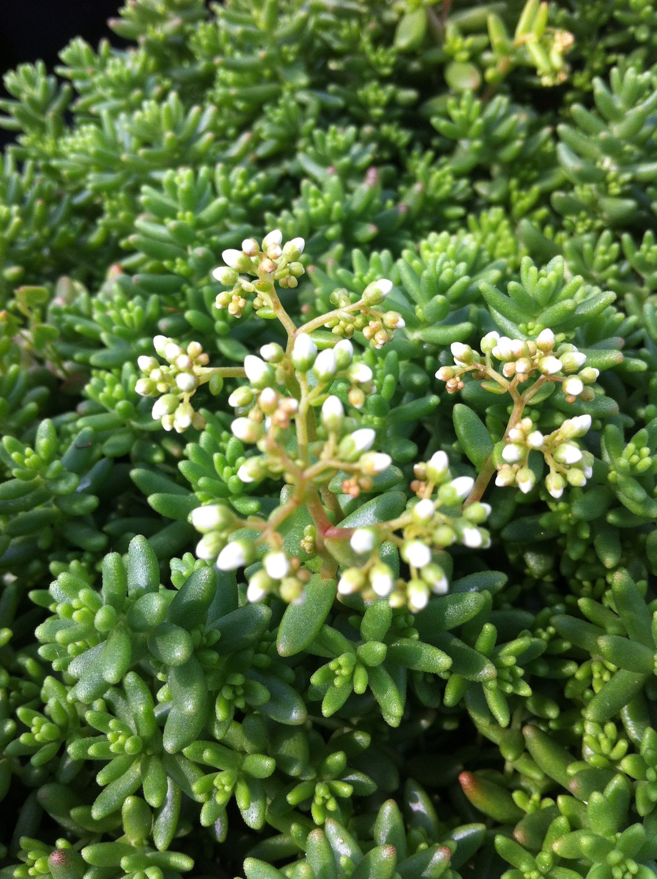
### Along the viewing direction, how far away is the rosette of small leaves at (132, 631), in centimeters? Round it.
Around 14 cm

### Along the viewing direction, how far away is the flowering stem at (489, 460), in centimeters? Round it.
Around 15 cm

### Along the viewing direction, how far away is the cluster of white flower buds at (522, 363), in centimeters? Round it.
Around 14 cm

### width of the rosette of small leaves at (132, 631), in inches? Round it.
Around 1 in

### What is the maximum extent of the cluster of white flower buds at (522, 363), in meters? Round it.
Around 0.02 m

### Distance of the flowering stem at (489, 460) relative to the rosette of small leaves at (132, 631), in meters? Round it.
Around 0.06 m

